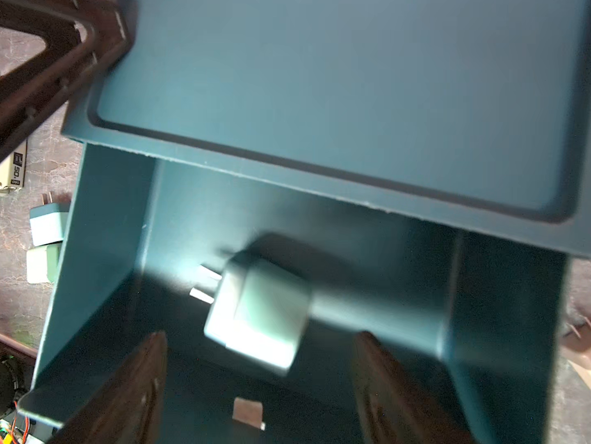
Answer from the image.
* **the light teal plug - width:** 4.6 cm.
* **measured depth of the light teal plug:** 13.4 cm.
